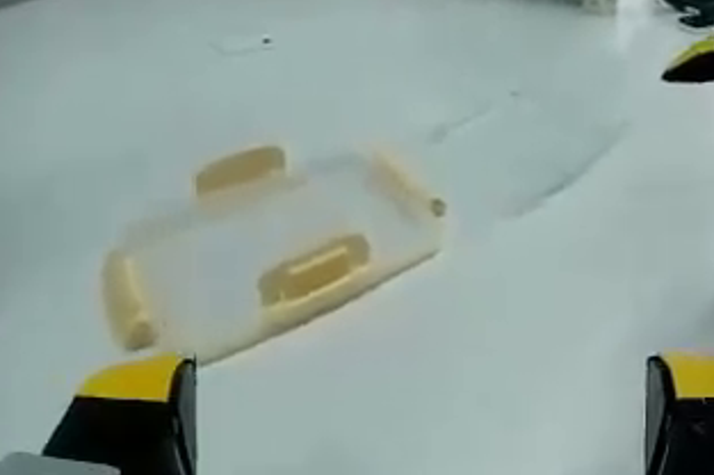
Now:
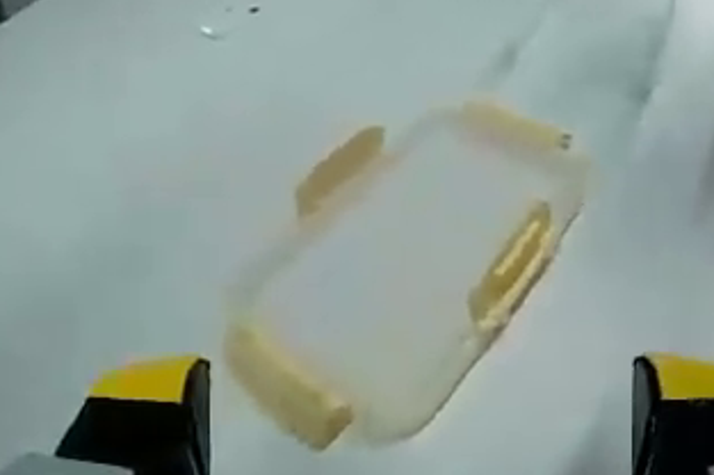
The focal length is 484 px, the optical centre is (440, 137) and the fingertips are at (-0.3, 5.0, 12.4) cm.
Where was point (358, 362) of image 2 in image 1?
[179, 304]
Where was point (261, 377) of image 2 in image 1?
[113, 289]
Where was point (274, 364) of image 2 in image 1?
[124, 281]
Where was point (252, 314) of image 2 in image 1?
[135, 252]
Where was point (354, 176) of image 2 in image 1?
[251, 182]
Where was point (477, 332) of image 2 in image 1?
[267, 312]
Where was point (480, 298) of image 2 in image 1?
[269, 284]
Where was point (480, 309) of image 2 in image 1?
[270, 293]
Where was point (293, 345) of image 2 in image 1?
[146, 279]
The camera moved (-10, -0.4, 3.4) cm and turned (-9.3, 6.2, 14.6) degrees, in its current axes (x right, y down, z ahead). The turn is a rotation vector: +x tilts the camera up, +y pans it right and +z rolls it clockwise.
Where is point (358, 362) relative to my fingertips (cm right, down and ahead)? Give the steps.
In image 1: (179, 304)
Lens distortion: too large to triangulate
Estimated depth ≈ 18.1 cm
Right of the camera ≈ -3.4 cm
Down from the camera ≈ 9.2 cm
Offset = (right, down, depth) − fingertips = (-3.4, 9.2, 18.1) − (-0.3, 5.0, 12.4) = (-3.1, 4.2, 5.7) cm
Between the fingers? no
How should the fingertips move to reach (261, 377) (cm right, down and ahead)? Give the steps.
In image 1: (113, 289)
Lens distortion: too large to triangulate
Estimated depth ≈ 16.7 cm
Right of the camera ≈ -7.2 cm
Down from the camera ≈ 9.6 cm
Offset = (right, down, depth) − fingertips = (-7.2, 9.6, 16.7) − (-0.3, 5.0, 12.4) = (-6.9, 4.6, 4.3) cm
Between the fingers? no
